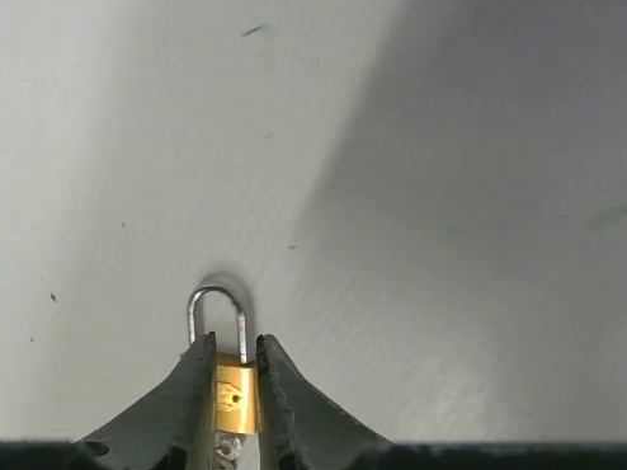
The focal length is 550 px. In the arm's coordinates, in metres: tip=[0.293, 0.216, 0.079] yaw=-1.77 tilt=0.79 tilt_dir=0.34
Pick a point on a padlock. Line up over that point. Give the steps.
Padlock: at (237, 376)
Spot straight below the gripper: (326, 286)
Offset right in the image ≈ -0.035 m
Offset up in the image ≈ -0.042 m
Image right, in the arm's axes = (cos(yaw), sin(yaw)) = (cos(-1.77), sin(-1.77)) = (-0.198, -0.980)
Image up, in the arm's axes = (-sin(yaw), cos(yaw)) = (0.980, -0.198)
Move = offset right × image right + offset up × image up = -0.035 × (-0.198, -0.980) + (-0.042) × (0.980, -0.198) = (-0.034, 0.043) m
Target = tip + move = (0.293, 0.216) + (-0.034, 0.043) = (0.259, 0.259) m
Length of the move = √((-0.034)² + 0.043²) = 0.055 m
Lined up before moving (within 0.02 m)? 0.055 ≥ 0.02, so no
